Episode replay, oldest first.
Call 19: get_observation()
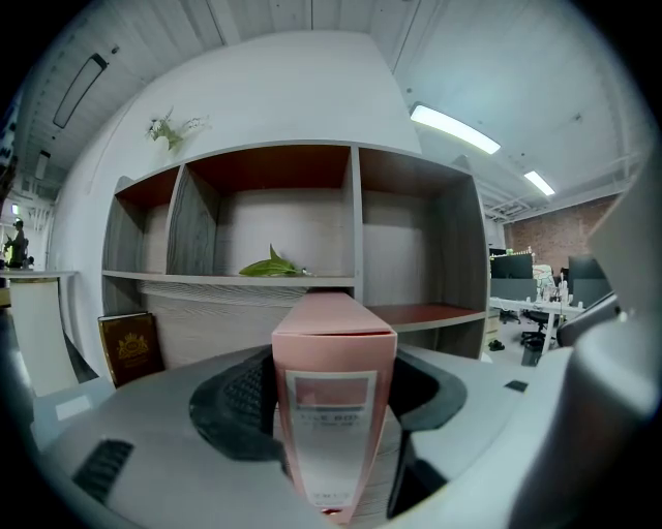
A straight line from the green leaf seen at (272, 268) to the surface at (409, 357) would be 223 mm long.
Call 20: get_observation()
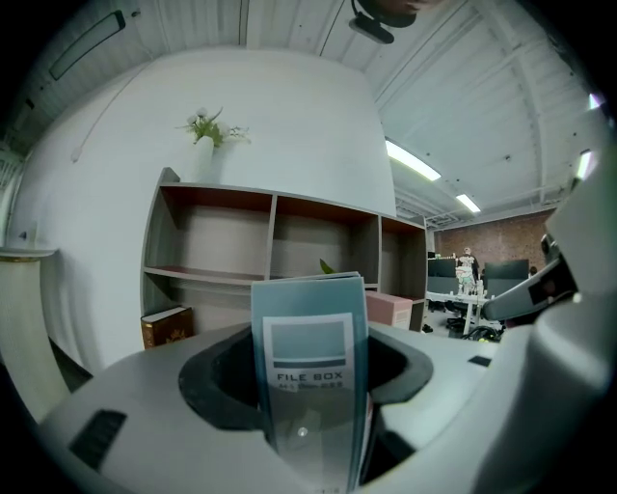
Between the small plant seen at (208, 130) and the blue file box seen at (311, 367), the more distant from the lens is the small plant.
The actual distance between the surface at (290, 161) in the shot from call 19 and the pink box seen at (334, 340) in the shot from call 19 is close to 292 mm.
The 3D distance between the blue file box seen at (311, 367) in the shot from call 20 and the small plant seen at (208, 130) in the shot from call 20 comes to 628 mm.
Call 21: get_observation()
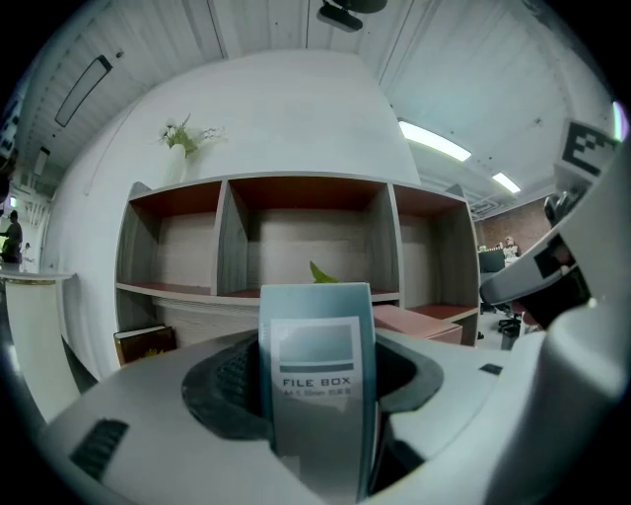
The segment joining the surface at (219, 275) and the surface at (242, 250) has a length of 108 mm.
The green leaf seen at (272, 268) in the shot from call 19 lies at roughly 245 mm from the camera.
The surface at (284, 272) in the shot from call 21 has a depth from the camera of 354 mm.
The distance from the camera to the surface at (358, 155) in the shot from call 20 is 599 mm.
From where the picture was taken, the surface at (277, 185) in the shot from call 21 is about 270 mm away.
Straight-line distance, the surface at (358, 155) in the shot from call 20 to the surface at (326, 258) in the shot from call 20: 517 mm.
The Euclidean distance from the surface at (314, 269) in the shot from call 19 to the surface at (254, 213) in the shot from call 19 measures 191 mm.
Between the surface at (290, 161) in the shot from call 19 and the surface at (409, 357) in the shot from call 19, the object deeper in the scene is the surface at (290, 161) in the shot from call 19.
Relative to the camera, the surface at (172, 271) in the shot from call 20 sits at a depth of 258 mm.
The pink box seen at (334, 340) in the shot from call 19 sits 78 mm from the camera.
